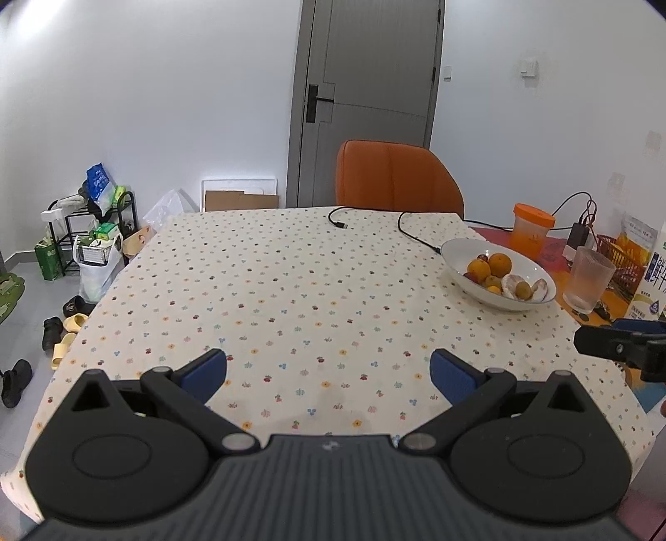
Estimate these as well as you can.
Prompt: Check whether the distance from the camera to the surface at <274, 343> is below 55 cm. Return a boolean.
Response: true

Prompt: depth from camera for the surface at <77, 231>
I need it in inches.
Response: 63.5 in

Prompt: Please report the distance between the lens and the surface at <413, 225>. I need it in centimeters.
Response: 66.2 cm

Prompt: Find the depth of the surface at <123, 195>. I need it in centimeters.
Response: 150.4 cm

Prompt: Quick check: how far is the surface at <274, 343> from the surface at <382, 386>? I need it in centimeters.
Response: 11.8 cm

